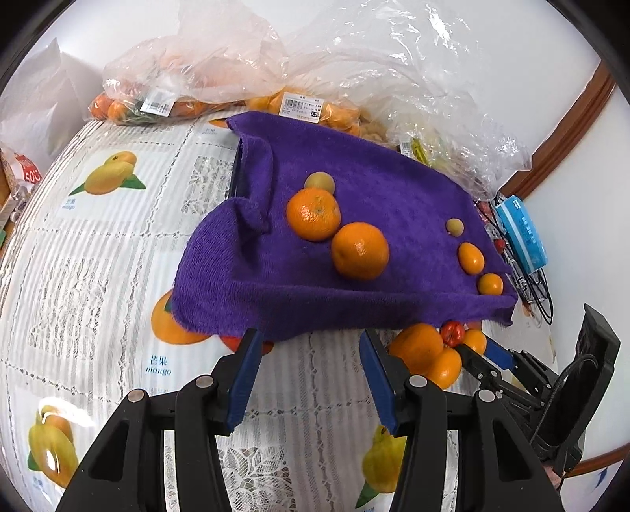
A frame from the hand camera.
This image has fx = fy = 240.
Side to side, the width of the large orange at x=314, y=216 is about 4 cm.
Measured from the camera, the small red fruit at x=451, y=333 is 19 cm away.
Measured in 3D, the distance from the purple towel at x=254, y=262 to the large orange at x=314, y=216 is 5 cm.
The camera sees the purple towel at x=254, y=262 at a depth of 16 cm.
